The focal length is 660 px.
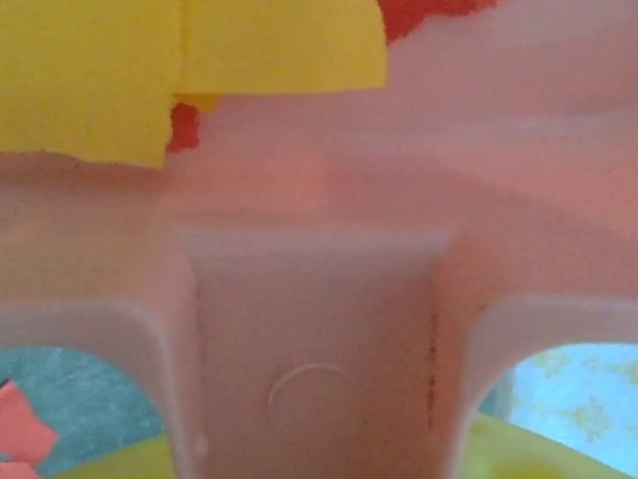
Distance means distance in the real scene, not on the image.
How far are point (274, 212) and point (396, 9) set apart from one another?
2.7 cm

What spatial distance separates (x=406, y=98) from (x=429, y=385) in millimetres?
32

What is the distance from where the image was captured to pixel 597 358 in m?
0.893

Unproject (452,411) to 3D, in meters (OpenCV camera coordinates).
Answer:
(0.012, 0.016, 0.061)

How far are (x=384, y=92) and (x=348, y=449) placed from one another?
0.127 ft

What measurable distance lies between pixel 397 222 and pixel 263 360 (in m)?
0.018

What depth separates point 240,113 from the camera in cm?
7.3

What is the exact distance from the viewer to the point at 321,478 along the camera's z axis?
6.8 cm

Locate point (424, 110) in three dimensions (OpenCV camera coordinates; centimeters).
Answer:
(1.2, -1.5, 7.4)

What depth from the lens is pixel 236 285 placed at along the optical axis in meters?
0.062

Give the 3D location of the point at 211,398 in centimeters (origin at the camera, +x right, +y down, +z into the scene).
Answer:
(-1.0, 1.5, 6.5)

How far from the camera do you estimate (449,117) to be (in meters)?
0.075

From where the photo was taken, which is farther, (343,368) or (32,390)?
(32,390)

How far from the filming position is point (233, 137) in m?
0.074

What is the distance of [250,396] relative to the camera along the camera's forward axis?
2.56 inches

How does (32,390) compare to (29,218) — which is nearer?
(29,218)

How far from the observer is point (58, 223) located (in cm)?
6.3

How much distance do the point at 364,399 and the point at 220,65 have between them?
0.120 ft

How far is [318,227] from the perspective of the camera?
6.2 centimetres

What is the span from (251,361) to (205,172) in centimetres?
2.1
